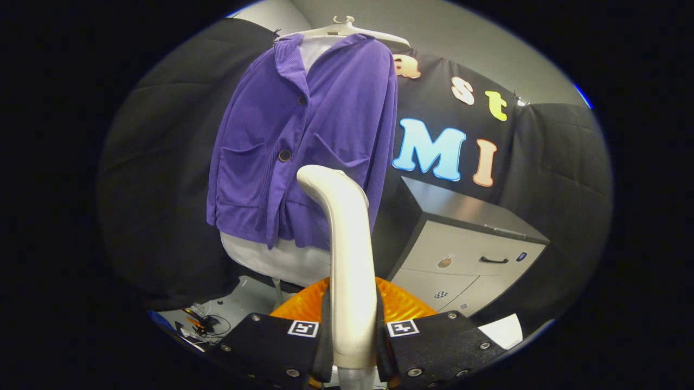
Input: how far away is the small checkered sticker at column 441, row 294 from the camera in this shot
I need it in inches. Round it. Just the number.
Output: 16
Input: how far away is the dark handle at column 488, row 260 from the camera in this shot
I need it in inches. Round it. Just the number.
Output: 13
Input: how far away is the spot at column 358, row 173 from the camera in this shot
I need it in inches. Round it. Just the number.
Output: 12
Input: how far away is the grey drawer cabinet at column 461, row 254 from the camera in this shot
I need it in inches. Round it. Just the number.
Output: 13
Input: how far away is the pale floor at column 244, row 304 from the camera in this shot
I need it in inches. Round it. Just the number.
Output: 35
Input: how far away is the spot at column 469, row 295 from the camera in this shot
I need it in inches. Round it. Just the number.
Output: 16
